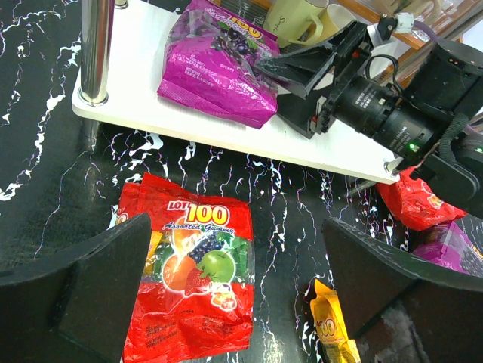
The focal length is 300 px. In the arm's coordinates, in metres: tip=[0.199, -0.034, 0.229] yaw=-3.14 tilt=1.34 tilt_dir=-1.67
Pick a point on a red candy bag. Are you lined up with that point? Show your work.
Red candy bag: pixel (189, 287)
Going straight down, the gripper lands at: (167, 271)
Offset right in the picture ≈ 0.022 m
Offset up in the picture ≈ -0.014 m
Picture right, in the arm's axes = (cos(yaw), sin(yaw)) = (cos(-3.14), sin(-3.14)) = (-1.000, -0.002)
Picture up, in the arm's axes = (-sin(yaw), cos(yaw)) = (0.002, -1.000)
Move = offset right · picture right + offset up · picture up = 0.022 · (-1.000, -0.002) + (-0.014) · (0.002, -1.000) = (-0.022, 0.014) m
Target = tip + move = (0.199, -0.034) + (-0.022, 0.014) = (0.177, -0.020) m
Distance to move = √((-0.022)² + 0.014²) = 0.026 m
Lined up (within 0.02 m)? 0.026 ≥ 0.02, so no
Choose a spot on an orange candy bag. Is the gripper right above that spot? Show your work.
Orange candy bag: pixel (332, 333)
Going straight down, the gripper lands at: (167, 271)
Offset right in the picture ≈ 0.214 m
Offset up in the picture ≈ -0.053 m
Picture right, in the arm's axes = (cos(yaw), sin(yaw)) = (cos(-3.14), sin(-3.14)) = (-1.000, -0.002)
Picture up, in the arm's axes = (-sin(yaw), cos(yaw)) = (0.002, -1.000)
Move = offset right · picture right + offset up · picture up = 0.214 · (-1.000, -0.002) + (-0.053) · (0.002, -1.000) = (-0.214, 0.053) m
Target = tip + move = (0.199, -0.034) + (-0.214, 0.053) = (-0.015, 0.019) m
Distance to move = √((-0.214)² + 0.053²) = 0.220 m
Lined up (within 0.02 m)? 0.220 ≥ 0.02, so no
